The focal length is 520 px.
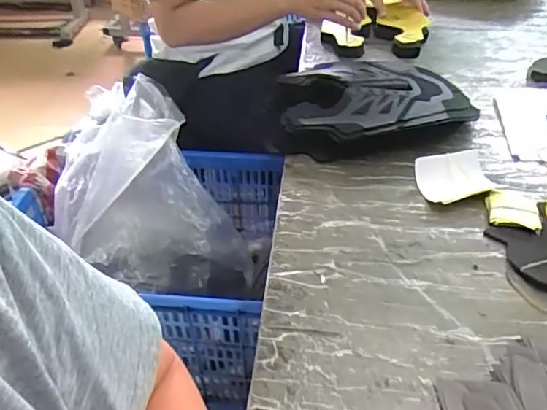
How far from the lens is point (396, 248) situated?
0.613 metres

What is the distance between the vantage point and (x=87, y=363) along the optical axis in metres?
0.282

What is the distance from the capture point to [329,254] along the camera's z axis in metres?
0.602

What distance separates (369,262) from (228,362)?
405 mm

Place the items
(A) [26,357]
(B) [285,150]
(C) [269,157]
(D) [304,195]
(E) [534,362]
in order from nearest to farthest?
(A) [26,357] < (E) [534,362] < (D) [304,195] < (B) [285,150] < (C) [269,157]

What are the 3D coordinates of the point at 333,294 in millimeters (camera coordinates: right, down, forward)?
(64, 96, 561)

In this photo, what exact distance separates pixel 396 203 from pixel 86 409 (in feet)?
1.576

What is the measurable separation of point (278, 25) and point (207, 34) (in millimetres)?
211

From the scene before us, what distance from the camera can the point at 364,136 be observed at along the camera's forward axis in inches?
29.26

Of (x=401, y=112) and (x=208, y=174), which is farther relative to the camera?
(x=208, y=174)

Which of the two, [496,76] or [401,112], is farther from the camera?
[496,76]

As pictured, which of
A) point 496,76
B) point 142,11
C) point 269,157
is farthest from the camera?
point 142,11

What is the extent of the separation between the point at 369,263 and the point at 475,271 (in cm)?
11.7

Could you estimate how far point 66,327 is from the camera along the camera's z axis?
0.273 meters

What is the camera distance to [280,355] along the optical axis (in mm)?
497

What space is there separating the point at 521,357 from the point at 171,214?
0.701 metres

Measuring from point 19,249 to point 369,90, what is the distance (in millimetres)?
631

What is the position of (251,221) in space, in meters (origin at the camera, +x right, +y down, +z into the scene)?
(-0.049, 0.037, 1.177)

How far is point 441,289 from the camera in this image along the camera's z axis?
1.853 feet

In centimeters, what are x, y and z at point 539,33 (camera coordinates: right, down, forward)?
(53.3, -34.3, 105.7)

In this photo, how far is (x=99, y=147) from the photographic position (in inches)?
40.73

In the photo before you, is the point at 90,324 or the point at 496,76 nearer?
the point at 90,324

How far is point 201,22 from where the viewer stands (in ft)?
3.364
